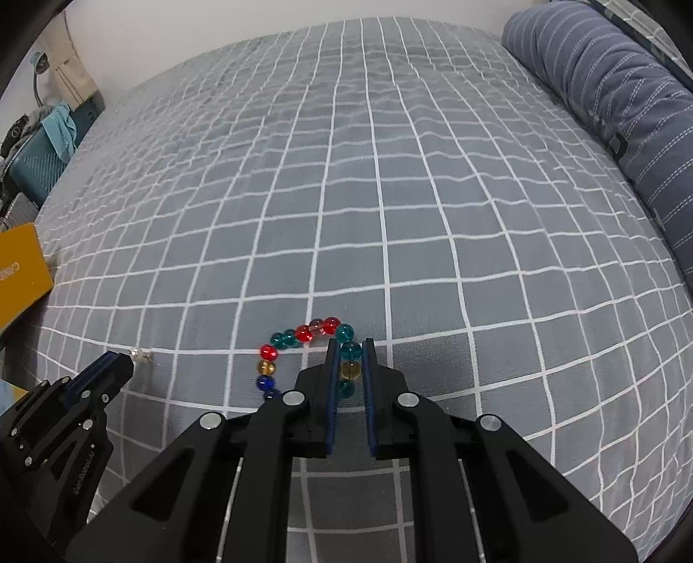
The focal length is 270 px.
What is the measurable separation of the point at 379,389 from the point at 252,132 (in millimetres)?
351

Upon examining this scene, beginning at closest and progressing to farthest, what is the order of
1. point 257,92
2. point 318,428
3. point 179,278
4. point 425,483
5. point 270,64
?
point 425,483 → point 318,428 → point 179,278 → point 257,92 → point 270,64

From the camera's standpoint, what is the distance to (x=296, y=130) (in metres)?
0.29

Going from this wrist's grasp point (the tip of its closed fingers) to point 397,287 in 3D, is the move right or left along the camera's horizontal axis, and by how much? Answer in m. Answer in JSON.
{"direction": "right", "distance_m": 0.027}

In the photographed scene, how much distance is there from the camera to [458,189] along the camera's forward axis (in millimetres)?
217

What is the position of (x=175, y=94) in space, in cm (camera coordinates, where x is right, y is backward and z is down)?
(-46.6, -44.8, -49.3)

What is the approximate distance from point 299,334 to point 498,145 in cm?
29.8

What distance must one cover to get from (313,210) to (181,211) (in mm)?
151

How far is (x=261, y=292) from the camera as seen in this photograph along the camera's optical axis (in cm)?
17.7

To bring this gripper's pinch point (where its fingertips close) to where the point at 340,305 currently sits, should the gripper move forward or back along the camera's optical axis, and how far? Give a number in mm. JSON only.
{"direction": "forward", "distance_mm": 39}

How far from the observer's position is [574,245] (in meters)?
0.18

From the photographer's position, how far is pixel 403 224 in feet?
0.65

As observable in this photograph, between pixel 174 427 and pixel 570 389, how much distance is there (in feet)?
0.86

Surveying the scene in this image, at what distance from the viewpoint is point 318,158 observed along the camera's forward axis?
254 millimetres

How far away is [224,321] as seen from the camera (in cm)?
16.7

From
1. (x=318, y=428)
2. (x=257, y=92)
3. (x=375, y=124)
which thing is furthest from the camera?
(x=257, y=92)

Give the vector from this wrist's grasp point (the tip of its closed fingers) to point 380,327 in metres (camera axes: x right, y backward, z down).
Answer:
(0.015, -0.029, -0.009)

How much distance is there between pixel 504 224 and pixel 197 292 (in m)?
0.25

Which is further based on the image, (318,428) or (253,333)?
(253,333)

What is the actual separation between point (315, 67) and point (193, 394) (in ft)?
1.90

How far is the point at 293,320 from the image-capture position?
0.540 ft

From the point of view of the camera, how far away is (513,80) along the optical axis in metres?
0.38

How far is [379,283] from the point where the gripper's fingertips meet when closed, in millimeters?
60

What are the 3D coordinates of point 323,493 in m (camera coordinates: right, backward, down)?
(-0.016, -0.110, 0.114)

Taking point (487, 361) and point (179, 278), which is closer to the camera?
point (487, 361)

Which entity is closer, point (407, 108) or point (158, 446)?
point (158, 446)

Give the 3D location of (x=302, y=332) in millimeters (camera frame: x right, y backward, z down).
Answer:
(-30, -155, 30)
